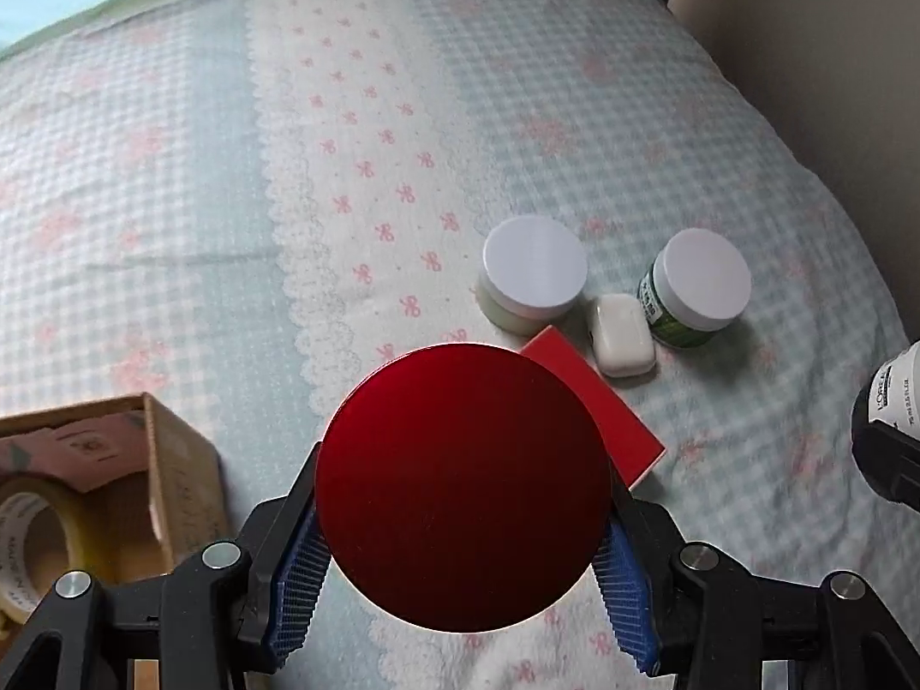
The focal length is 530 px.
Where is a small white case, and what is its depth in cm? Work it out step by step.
Position in the image: (624, 336)
Edges: (612, 293), (630, 378)
Size in pixels = sqrt((630 - 612)**2 + (378 - 293)**2) = 87 px
Actual size ~ 5.9 cm
Distance = focal length * actual size / size in pixels = 530 * 5.9 / 87 = 35.9 cm
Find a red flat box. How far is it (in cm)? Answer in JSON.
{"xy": [619, 423], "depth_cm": 29.5}
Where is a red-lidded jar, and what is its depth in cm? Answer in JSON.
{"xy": [462, 487], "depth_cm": 8.5}
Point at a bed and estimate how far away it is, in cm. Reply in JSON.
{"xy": [119, 226], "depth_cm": 35.7}
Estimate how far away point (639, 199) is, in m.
0.41
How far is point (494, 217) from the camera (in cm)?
39.2
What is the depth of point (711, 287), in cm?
32.1
